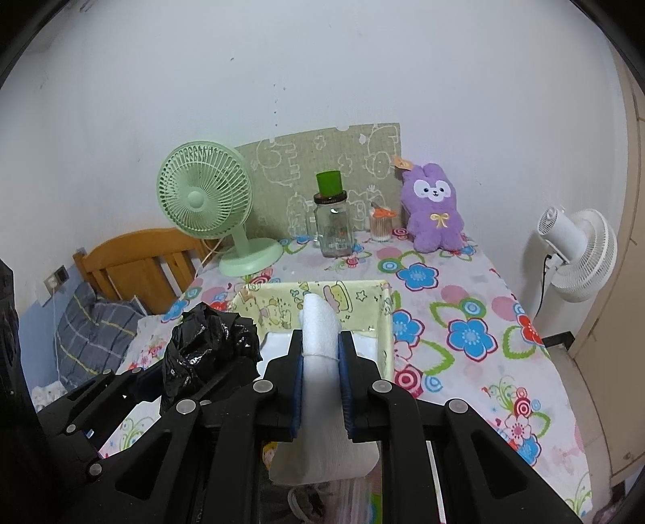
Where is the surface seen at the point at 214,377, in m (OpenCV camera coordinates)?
(-0.055, 0.052, 0.112)

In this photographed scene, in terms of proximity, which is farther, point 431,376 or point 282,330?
point 282,330

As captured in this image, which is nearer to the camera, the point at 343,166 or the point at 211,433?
the point at 211,433

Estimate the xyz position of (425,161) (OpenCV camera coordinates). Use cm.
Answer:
(26.6, -29.1, 54.4)

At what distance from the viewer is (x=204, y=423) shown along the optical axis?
0.062m

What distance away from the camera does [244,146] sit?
57.0 cm

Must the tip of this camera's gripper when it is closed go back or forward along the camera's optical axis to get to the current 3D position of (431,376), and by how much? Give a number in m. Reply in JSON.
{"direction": "forward", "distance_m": 0.143}

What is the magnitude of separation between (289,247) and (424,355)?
0.448 meters

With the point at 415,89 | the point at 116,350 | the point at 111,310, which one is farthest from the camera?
the point at 111,310

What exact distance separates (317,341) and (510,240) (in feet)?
2.641

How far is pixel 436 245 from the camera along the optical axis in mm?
500

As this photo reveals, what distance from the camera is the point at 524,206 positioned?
21.59 inches

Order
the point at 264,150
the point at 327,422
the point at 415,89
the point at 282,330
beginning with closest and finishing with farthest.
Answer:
the point at 327,422, the point at 282,330, the point at 415,89, the point at 264,150

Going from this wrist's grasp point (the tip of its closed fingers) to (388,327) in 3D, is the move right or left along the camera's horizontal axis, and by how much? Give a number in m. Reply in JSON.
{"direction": "right", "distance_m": 0.065}

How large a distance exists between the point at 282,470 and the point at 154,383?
0.302 ft

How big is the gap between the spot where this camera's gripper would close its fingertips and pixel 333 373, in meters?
0.032

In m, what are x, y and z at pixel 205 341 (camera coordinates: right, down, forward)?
(-0.060, 0.034, 0.117)

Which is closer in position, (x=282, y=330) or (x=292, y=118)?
(x=282, y=330)

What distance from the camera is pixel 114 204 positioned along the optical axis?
67.1cm

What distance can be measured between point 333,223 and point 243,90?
42.6 cm

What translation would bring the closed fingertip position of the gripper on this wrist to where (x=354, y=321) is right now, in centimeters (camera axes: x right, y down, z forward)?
(4.5, 2.4, 19.8)

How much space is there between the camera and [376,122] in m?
0.508

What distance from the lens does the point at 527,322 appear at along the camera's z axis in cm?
29.3

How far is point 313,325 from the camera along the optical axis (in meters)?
0.106

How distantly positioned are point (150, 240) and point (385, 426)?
914 millimetres

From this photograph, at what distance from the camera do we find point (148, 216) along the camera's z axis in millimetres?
694

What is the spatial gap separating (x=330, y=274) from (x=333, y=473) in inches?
17.07
